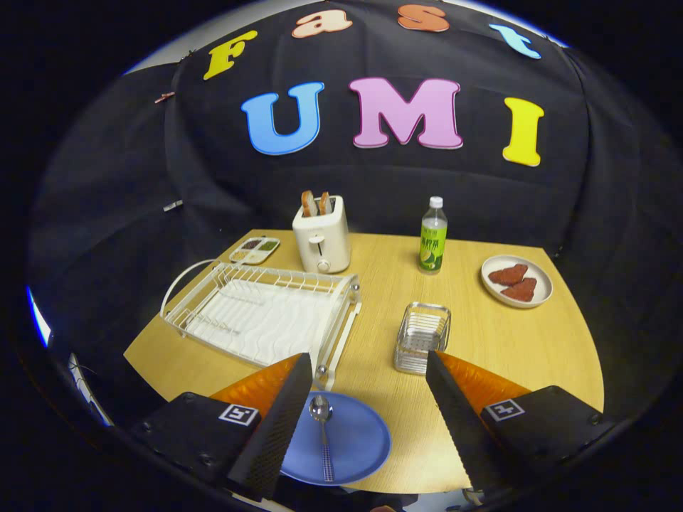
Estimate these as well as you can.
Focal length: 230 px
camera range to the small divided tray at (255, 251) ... 745 mm
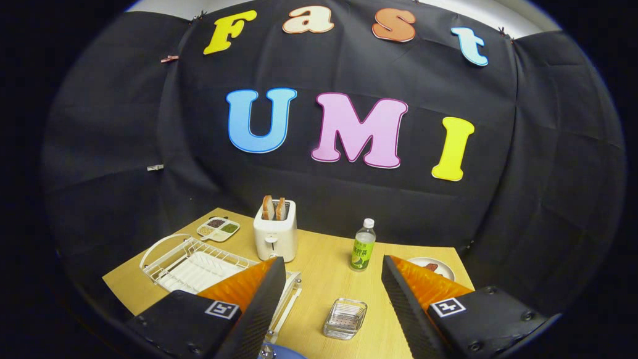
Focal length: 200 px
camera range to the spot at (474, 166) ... 676 mm
